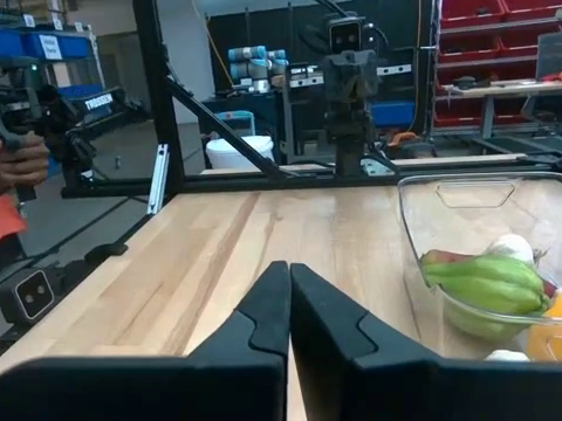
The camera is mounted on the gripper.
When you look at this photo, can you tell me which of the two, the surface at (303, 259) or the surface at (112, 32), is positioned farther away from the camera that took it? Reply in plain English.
Farther: the surface at (112, 32)
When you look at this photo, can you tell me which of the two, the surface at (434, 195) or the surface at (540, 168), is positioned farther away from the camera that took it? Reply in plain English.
Farther: the surface at (540, 168)
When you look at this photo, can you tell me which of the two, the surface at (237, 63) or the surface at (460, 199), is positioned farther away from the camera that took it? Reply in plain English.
Farther: the surface at (237, 63)
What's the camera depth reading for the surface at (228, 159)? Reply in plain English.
2.248m.
